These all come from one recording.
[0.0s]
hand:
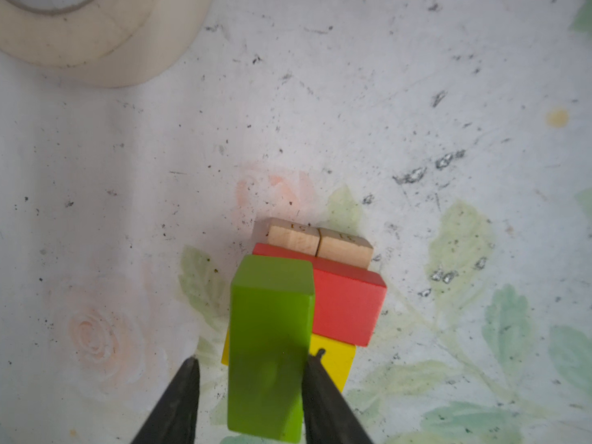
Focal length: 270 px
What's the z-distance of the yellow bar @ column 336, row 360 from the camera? 0.134 m
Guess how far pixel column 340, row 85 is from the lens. 0.134 m
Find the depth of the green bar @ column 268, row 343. 0.097 m
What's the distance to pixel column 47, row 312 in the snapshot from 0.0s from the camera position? 0.164 m
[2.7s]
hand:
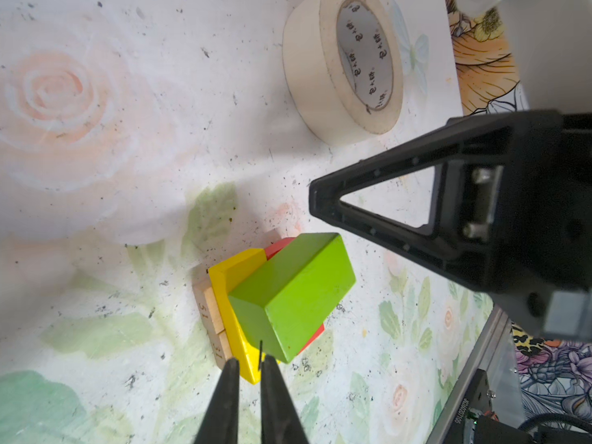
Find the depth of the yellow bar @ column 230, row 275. 0.135 m
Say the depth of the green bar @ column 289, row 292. 0.123 m
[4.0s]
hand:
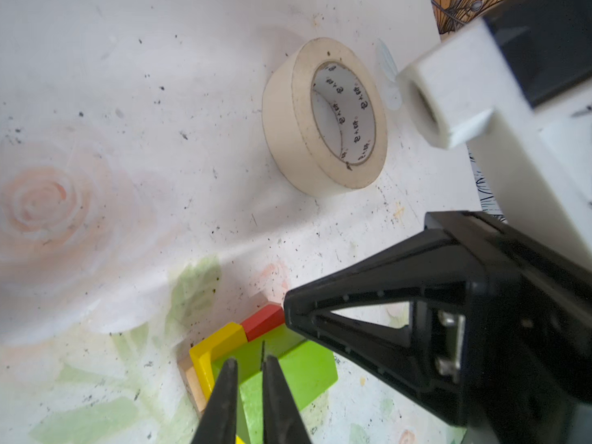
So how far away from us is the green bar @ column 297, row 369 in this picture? 0.142 m
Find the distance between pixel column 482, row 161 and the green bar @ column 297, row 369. 0.119 m
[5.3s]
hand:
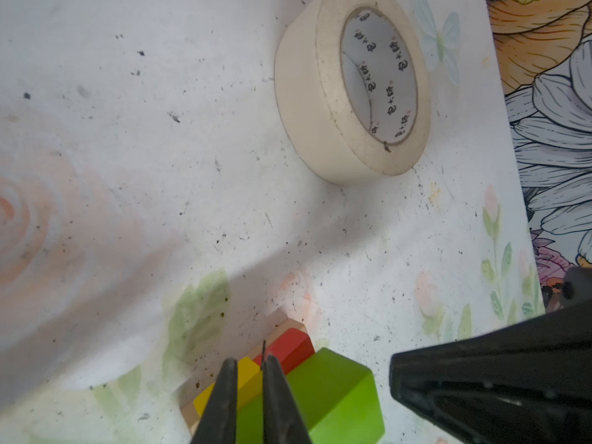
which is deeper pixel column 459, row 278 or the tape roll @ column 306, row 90 pixel column 459, row 278
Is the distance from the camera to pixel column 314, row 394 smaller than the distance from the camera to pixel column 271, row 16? yes
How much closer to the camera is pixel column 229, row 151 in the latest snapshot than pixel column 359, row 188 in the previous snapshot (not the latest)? 0.084 m
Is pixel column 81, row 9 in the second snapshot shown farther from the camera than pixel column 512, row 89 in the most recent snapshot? no
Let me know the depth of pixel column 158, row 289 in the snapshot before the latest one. 0.152 m
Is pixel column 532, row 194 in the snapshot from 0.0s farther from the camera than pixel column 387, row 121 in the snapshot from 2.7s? no
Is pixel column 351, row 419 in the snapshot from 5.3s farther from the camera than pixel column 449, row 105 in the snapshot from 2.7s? no
